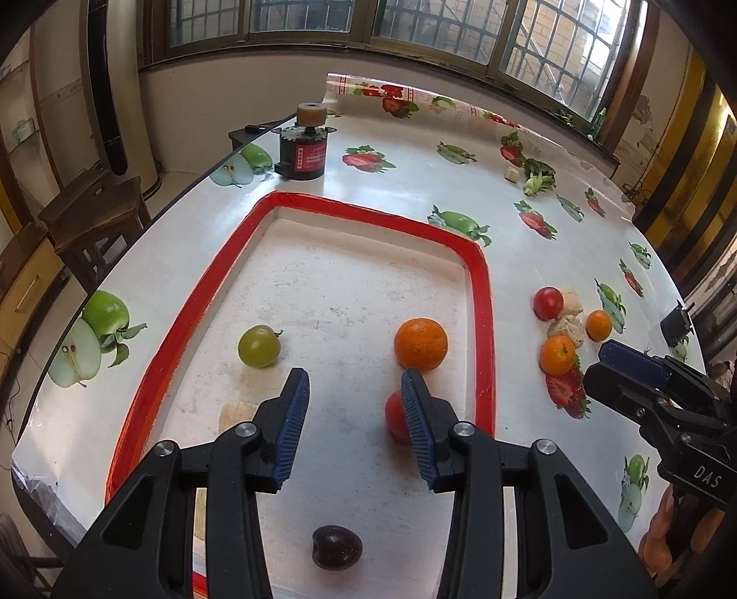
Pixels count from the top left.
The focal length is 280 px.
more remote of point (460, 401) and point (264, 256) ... point (264, 256)
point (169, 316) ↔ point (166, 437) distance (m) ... 0.093
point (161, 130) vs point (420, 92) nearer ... point (420, 92)
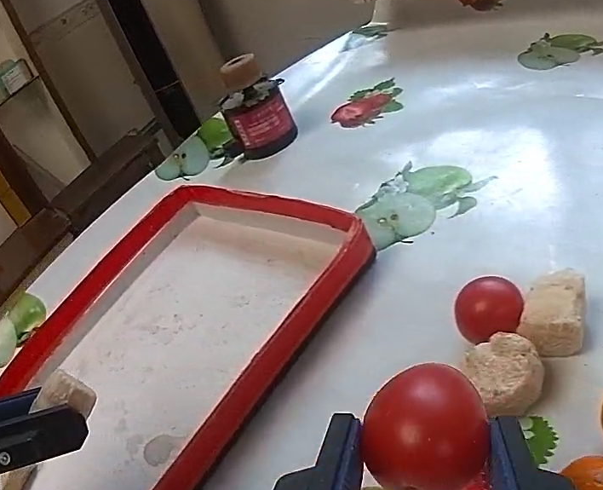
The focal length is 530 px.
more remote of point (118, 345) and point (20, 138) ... point (20, 138)
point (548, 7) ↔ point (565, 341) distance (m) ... 0.460
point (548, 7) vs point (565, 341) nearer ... point (565, 341)
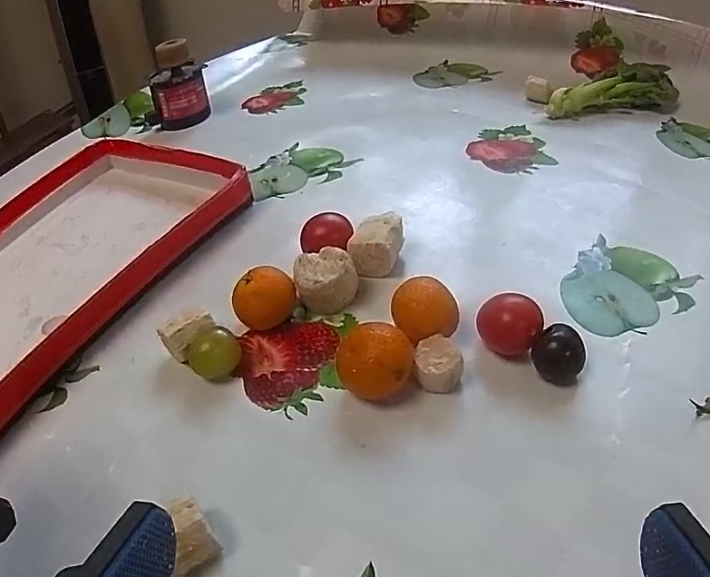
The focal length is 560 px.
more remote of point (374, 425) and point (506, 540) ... point (374, 425)
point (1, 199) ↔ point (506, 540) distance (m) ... 0.535
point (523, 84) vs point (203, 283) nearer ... point (203, 283)
